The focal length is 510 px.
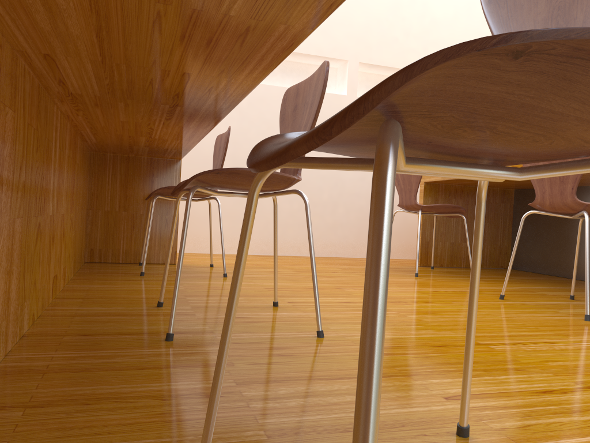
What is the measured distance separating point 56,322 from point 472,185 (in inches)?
112

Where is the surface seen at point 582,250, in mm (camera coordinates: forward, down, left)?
(3024, 169, -1700)

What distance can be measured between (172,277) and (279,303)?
687 millimetres

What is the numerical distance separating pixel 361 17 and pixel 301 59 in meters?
0.55

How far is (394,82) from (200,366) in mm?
808

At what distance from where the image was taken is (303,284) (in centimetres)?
219

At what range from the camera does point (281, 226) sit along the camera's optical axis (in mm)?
3680

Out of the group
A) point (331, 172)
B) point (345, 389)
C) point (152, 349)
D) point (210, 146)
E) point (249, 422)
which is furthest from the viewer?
point (331, 172)

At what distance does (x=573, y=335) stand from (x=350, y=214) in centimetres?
247

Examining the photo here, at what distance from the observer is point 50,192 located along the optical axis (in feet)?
4.54

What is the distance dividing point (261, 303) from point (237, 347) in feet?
1.87

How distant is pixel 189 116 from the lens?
1458mm

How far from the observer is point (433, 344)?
1.24 meters

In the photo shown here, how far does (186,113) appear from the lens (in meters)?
1.42

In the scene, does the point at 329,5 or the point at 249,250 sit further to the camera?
the point at 249,250

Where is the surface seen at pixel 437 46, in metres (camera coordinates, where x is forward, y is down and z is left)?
(4.03, -1.38, -1.12)

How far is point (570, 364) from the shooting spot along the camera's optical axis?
1.11m

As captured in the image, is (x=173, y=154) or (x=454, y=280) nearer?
(x=173, y=154)

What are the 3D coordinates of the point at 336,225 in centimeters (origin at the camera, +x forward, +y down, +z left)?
(381, 3, -31)

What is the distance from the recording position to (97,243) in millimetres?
2590

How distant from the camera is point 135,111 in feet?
4.67

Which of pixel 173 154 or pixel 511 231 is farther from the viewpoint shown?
pixel 511 231

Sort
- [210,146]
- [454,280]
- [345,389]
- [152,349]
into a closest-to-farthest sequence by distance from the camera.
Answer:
[345,389], [152,349], [454,280], [210,146]
